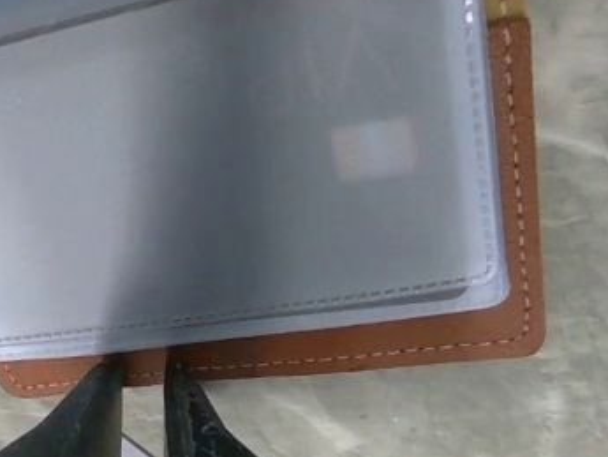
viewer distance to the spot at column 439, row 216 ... 11 cm
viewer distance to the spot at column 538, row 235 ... 12 cm
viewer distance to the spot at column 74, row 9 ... 10 cm
